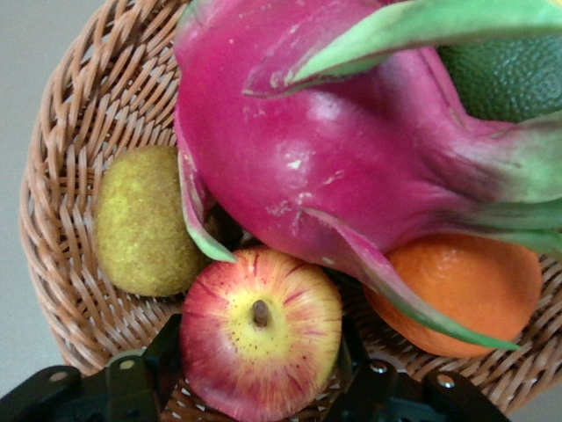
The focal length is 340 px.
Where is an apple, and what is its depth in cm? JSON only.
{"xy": [260, 331], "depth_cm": 12.6}
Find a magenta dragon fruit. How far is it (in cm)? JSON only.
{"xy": [342, 149], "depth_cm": 9.5}
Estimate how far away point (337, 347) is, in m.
0.130
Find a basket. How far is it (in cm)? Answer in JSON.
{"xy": [108, 105], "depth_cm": 15.2}
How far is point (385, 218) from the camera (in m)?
0.103
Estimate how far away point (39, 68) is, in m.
0.203
